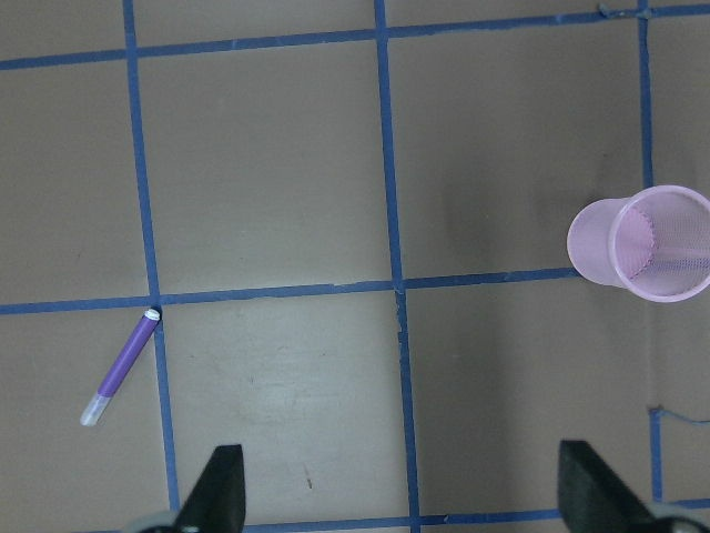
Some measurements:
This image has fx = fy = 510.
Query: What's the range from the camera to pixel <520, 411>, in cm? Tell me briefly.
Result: I'd say 50.6 centimetres.
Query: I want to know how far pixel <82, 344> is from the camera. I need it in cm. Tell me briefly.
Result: About 51.2 centimetres from the camera.
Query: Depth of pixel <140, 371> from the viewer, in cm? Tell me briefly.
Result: I'd say 51.2 centimetres.
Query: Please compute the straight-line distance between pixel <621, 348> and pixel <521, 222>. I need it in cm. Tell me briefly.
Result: Best guess: 15.7 centimetres.
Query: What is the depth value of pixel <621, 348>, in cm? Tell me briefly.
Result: The camera is 50.0 centimetres from pixel <621, 348>.
